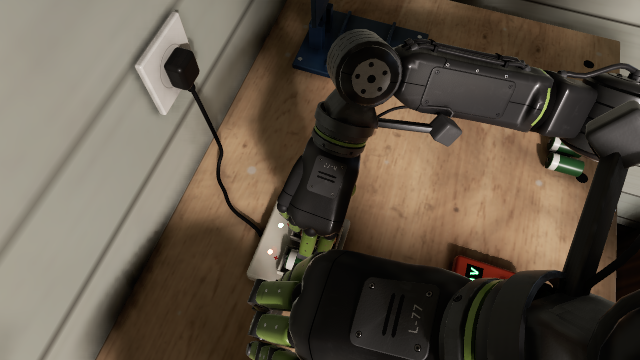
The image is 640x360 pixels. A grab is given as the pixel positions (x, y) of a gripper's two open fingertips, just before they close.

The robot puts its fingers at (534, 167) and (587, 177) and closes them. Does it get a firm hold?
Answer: Yes

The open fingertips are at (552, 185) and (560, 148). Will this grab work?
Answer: No

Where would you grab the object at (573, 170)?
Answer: [[539, 157], [583, 178]]

